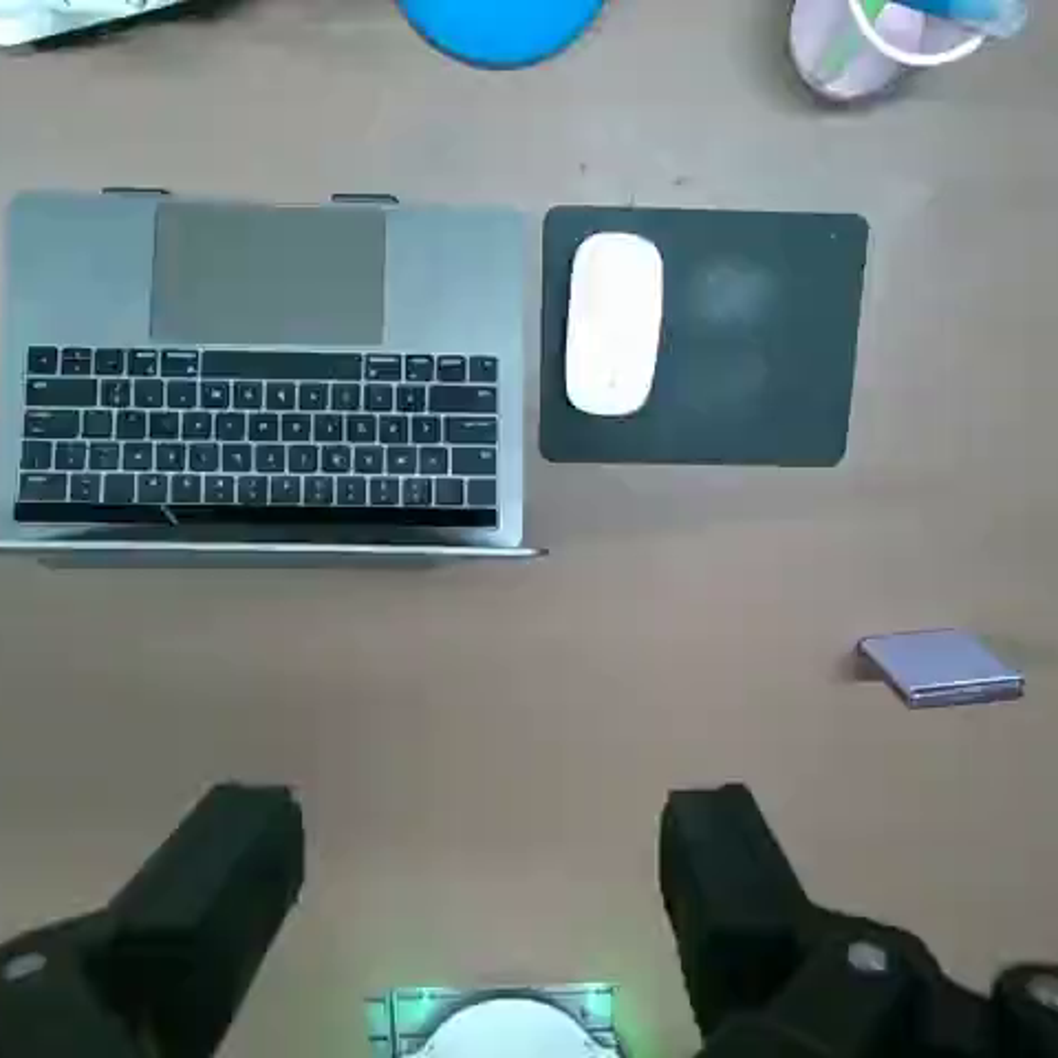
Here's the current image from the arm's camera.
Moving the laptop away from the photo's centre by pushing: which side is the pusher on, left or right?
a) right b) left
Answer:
a
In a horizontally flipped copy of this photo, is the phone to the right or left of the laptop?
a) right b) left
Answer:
b
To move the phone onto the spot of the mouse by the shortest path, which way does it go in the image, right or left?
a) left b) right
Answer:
a
